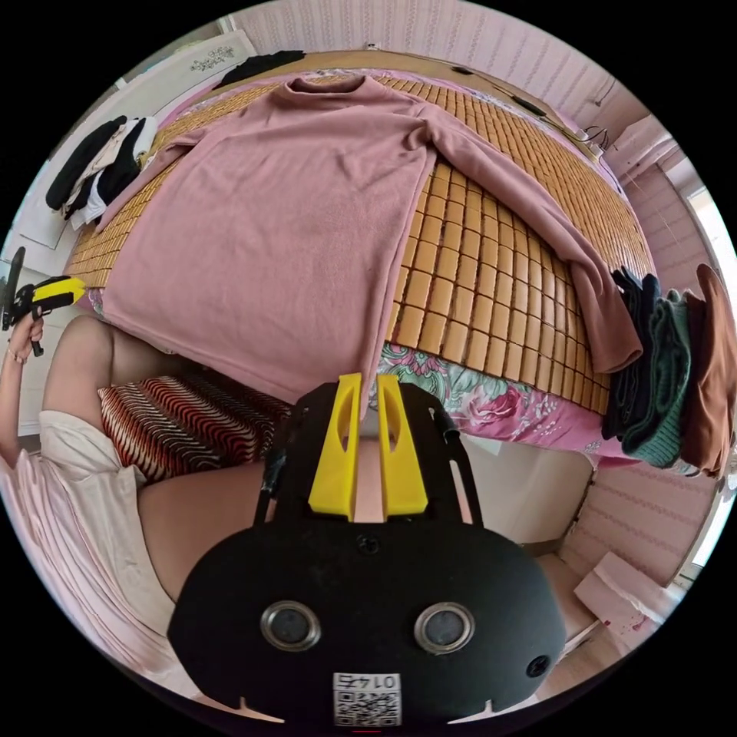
How much distance separates the camera from the spot at pixel column 507, row 346? Roughly is fine.
Answer: In this image, the depth of the spot at pixel column 507, row 346 is roughly 0.22 m.
I'd like the distance from the camera to the spot at pixel column 303, row 242. Roughly is fine.
Answer: Seen from the camera, the spot at pixel column 303, row 242 lies at a depth of 0.20 m.
Estimate how far from the lens the spot at pixel column 293, row 370 is. Roughly is fine.
Answer: The camera is separated from the spot at pixel column 293, row 370 by 0.21 m.
At what distance from the camera does the spot at pixel column 250, row 292 appear? Roughly is fine.
Answer: From the viewpoint of this photo, the spot at pixel column 250, row 292 is 0.20 m away.
